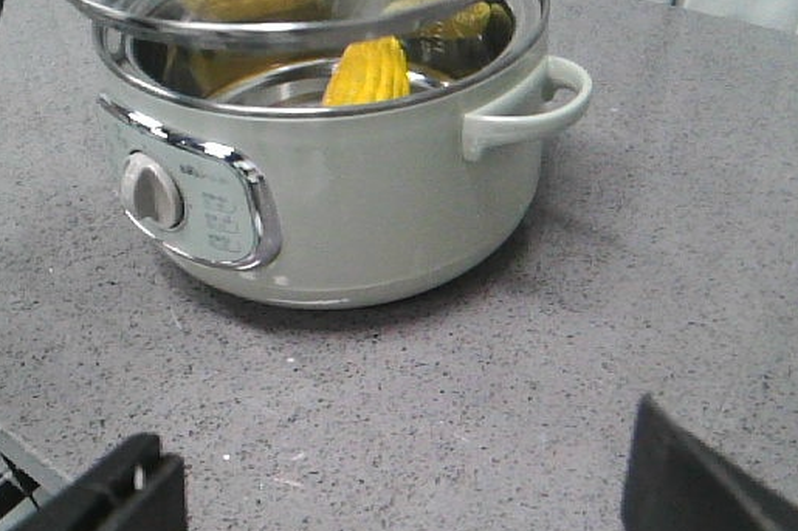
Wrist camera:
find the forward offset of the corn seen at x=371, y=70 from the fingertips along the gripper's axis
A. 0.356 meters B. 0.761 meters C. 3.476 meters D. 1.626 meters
A. 0.356 meters
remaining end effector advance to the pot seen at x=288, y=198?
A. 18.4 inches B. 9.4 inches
B. 9.4 inches
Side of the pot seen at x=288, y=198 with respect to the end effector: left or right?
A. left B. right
A. left
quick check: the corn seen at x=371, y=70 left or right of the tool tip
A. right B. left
B. left
